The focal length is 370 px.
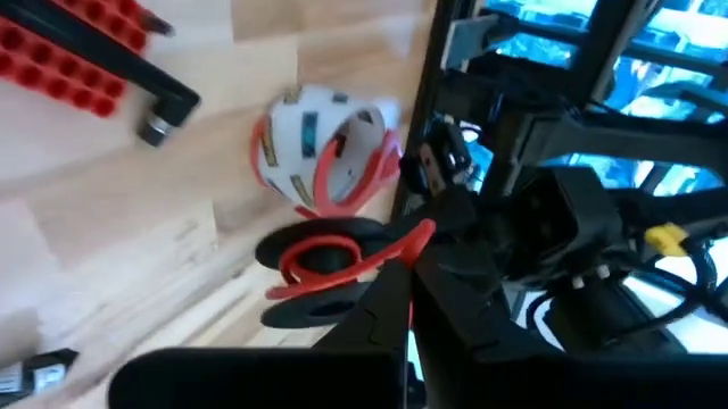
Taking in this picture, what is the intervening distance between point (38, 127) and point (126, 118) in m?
0.033

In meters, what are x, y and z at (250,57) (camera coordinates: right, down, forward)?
(-0.066, -0.086, 0.209)

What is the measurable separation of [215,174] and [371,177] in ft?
0.366

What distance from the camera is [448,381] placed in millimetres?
66

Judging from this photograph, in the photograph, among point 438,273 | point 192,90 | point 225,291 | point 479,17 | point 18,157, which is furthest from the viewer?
point 479,17

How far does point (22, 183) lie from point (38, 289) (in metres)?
0.051

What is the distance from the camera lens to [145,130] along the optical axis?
0.166 metres

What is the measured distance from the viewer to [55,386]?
0.615 ft

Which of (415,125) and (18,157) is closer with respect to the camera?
(18,157)

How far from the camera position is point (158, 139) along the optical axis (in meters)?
0.169

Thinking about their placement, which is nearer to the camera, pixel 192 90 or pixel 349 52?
pixel 192 90

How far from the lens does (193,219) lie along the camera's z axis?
0.730 feet

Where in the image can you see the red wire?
[415,242]

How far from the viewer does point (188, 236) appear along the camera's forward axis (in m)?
0.224

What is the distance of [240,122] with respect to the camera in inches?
8.75

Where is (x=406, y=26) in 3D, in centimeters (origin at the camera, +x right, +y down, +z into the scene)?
(3.8, -17.5, 35.3)

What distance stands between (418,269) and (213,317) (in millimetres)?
241

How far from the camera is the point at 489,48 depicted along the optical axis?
53.5 centimetres
